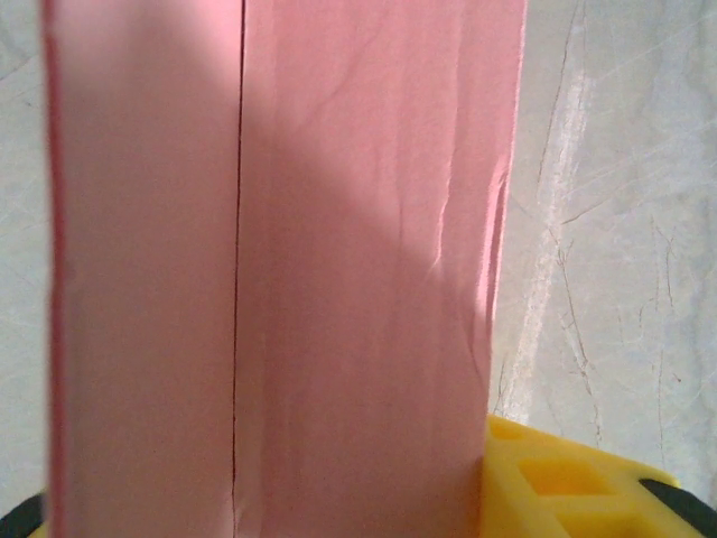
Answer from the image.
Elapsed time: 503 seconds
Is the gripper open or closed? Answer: The gripper is open, with its fingers on either side of the view.
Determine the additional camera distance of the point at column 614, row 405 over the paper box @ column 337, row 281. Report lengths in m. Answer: 0.107
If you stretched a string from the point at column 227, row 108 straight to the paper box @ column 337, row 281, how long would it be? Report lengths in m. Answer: 0.027
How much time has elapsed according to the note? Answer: 503 seconds
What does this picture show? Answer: It shows a close view of a creased pink cardboard object in front of a scratched grey surface, with part of a yellow gripper visible.
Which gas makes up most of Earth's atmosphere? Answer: Nitrogen makes up most of Earth's atmosphere.
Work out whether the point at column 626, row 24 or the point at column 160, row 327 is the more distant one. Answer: point at column 626, row 24
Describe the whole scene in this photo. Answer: A pink cardboard object with a dark seam running along it fills much of the view, partly in sunlight and partly in shadow. Behind it is a pale grey surface marked with cracks and scratches. Yellow gripper parts with dark pieces show at the bottom.
